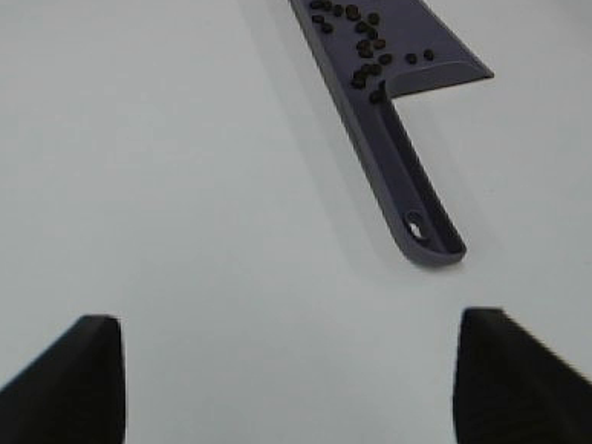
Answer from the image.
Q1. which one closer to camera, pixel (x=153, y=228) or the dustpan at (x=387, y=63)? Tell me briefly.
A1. Between pixel (x=153, y=228) and the dustpan at (x=387, y=63), the one closer to the camera is pixel (x=153, y=228).

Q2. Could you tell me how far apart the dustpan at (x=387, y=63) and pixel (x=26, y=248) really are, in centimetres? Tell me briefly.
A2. The Euclidean distance from the dustpan at (x=387, y=63) to pixel (x=26, y=248) measures 26.3 centimetres.

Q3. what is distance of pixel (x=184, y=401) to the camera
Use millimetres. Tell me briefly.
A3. The camera sees pixel (x=184, y=401) at a depth of 377 millimetres.

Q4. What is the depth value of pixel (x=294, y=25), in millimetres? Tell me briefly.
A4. The camera sees pixel (x=294, y=25) at a depth of 542 millimetres.

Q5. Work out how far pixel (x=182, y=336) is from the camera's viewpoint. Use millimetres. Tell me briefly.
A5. Pixel (x=182, y=336) sits 399 millimetres from the camera.

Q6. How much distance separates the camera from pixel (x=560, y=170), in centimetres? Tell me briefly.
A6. In this image, the depth of pixel (x=560, y=170) is roughly 45.7 centimetres.

